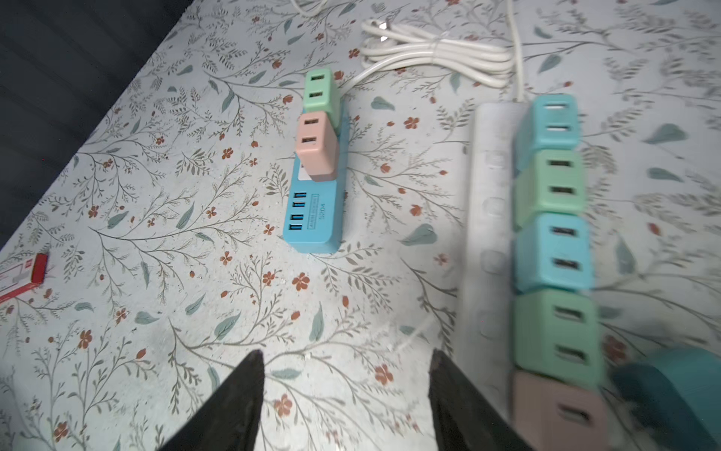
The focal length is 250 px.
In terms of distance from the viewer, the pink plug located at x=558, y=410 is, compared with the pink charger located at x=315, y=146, closer.
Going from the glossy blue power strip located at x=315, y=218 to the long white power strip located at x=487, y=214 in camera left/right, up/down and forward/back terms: 6 inches to the right, 0 inches up and 1 inch back.
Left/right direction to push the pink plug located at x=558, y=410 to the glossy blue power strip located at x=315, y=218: left.
